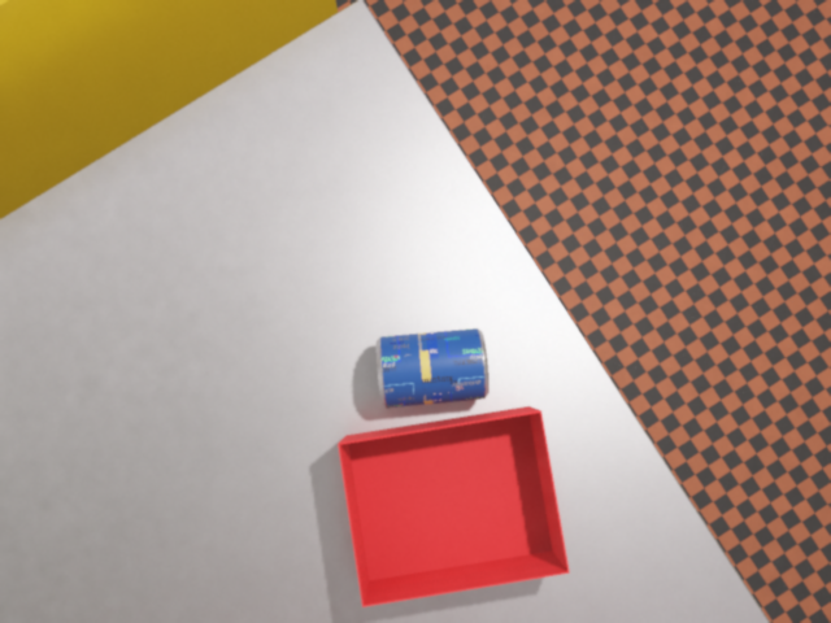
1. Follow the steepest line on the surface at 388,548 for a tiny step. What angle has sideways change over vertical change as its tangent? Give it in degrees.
90
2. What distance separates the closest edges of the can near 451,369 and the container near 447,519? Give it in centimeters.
1.7
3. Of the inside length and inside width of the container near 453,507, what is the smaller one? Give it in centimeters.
15.3
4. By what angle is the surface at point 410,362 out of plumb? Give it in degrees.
79
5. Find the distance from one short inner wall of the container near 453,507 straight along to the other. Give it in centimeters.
19.7
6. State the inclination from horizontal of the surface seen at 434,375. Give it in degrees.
12
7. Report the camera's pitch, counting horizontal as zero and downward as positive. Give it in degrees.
86
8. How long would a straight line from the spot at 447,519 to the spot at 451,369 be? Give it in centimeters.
17.6
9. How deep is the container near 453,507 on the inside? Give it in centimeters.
7.7
